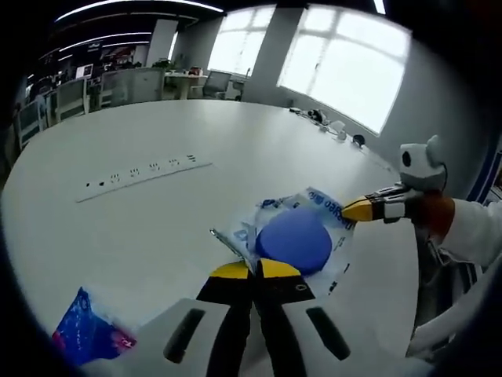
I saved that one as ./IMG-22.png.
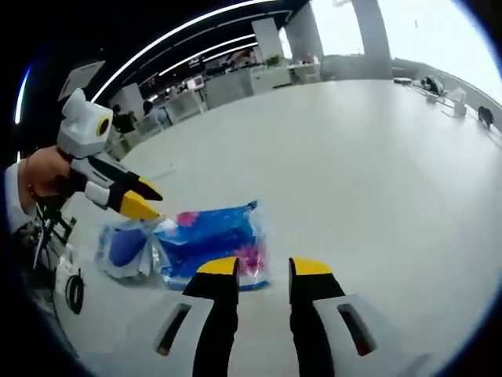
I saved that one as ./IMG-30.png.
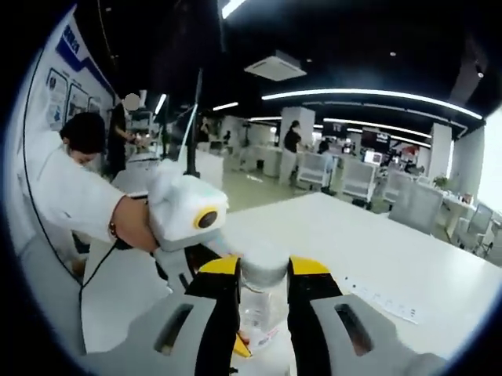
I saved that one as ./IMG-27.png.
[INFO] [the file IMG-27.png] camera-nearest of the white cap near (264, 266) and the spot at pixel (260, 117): white cap near (264, 266)
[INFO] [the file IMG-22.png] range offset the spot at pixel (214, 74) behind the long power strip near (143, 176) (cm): 210.8
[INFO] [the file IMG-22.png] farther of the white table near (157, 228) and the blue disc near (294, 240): white table
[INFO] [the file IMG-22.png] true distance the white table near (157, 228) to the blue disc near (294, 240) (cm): 17.0
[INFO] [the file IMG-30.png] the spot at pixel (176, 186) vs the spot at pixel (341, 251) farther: spot at pixel (176, 186)
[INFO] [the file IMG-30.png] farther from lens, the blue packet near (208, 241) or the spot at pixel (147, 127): spot at pixel (147, 127)
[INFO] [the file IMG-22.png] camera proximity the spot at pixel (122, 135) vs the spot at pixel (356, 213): spot at pixel (356, 213)
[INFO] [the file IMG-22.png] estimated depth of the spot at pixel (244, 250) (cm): 10.8
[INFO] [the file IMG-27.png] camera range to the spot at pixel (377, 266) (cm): 35.6
